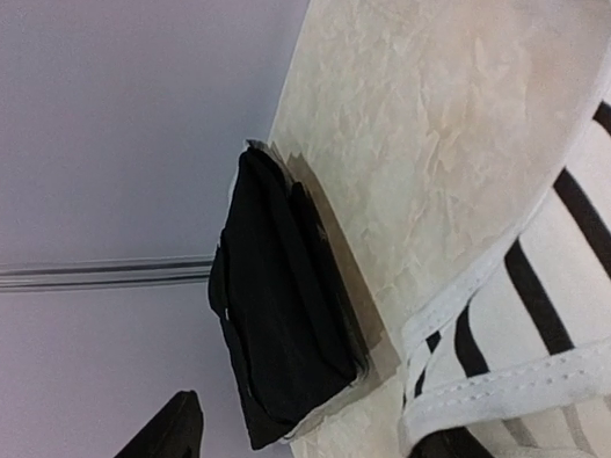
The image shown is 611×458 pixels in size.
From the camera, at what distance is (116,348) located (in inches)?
19.22

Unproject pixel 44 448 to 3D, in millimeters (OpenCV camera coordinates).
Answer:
(-315, 271, 358)

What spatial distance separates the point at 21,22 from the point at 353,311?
388mm

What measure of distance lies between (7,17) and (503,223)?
419mm

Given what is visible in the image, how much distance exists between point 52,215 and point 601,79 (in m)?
0.550

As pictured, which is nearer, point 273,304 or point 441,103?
point 441,103

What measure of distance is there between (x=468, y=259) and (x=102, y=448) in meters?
0.461

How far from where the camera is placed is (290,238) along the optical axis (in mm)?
283

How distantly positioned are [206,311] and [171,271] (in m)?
0.083

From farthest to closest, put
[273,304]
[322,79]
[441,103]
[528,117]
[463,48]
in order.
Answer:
1. [322,79]
2. [273,304]
3. [441,103]
4. [463,48]
5. [528,117]

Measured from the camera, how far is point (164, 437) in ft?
0.231

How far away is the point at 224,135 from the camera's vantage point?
44.0 centimetres

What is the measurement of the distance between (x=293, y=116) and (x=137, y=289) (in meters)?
0.375

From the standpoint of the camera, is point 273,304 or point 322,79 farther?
point 322,79

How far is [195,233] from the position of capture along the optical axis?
0.551 meters

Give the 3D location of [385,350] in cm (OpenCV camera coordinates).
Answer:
(5.4, 8.3, 25.5)

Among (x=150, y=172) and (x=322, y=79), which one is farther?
(x=150, y=172)

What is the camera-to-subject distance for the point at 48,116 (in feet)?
1.125

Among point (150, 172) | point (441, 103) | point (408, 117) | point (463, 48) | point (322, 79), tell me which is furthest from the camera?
point (150, 172)

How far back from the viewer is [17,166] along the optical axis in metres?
0.370

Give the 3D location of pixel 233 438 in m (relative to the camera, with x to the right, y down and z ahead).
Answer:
(-0.090, 0.268, 0.449)

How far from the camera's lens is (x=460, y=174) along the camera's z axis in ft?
0.620

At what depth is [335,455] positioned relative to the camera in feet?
1.059
